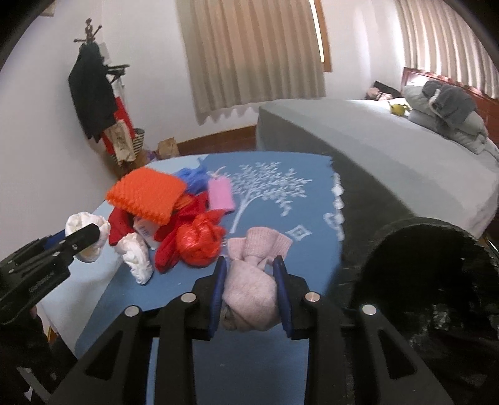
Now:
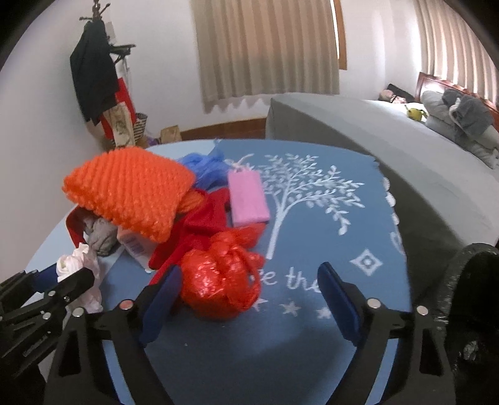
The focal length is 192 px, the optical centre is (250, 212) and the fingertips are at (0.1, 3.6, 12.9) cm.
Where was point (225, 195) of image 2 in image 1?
[205, 196]
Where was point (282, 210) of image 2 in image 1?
[244, 203]
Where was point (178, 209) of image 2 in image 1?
[175, 207]
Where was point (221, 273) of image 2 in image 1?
[197, 235]
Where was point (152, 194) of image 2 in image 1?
[158, 198]
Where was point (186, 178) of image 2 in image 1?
[180, 187]
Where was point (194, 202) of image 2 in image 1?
[186, 202]
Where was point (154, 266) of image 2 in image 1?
[158, 239]
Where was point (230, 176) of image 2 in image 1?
[210, 183]
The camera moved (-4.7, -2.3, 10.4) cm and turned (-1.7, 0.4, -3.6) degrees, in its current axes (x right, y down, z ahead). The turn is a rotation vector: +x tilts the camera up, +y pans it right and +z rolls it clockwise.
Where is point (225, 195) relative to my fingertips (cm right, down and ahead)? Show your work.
Same point in image 1: (205, 196)
Lens distortion: small
With the camera's turn undone = (205, 196) rotated by (1.7, -0.4, 3.6) degrees = (205, 187)
Parallax in x = 205 − 225 = -20 px
Pixels from centre = 205 − 250 = -45 px
Depth = (focal length × move right − pixels from centre × move ahead) ÷ parallax = (192 × (-4.7) − (-45) × 10.4) ÷ (-20) = (-902.4 − (-468)) ÷ (-20) = -434.4 ÷ (-20) = 21.7 cm
Right of the camera = (x − centre x) × depth ÷ focal length = (225 − 250) × 21.7 ÷ 192 = -2.8 cm
Down from the camera = (y − centre y) × depth ÷ focal length = (195 − 212) × 21.7 ÷ 192 = -1.9 cm
Offset = (right, down, depth) − fingertips = (-2.8, -1.9, 21.7) − (0.1, 3.6, 12.9) = (-2.9, -5.5, 8.8) cm
Between the fingers? no
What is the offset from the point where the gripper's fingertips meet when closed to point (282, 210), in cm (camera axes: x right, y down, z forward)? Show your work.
Same point in image 1: (244, 203)
Lens distortion: small
With the camera's turn undone = (244, 203) rotated by (1.7, -0.4, 3.6) degrees = (243, 197)
Parallax in x = 243 − 282 = -39 px
Pixels from centre = 243 − 250 = -7 px
Depth = (focal length × move right − pixels from centre × move ahead) ÷ parallax = (192 × (-4.7) − (-7) × 10.4) ÷ (-39) = (-902.4 − (-72.8)) ÷ (-39) = -829.6 ÷ (-39) = 21.3 cm
Right of the camera = (x − centre x) × depth ÷ focal length = (282 − 250) × 21.3 ÷ 192 = 3.6 cm
Down from the camera = (y − centre y) × depth ÷ focal length = (210 − 212) × 21.3 ÷ 192 = -0.2 cm
Offset = (right, down, depth) − fingertips = (3.6, -0.2, 21.3) − (0.1, 3.6, 12.9) = (3.5, -3.8, 8.4) cm
Between the fingers? no
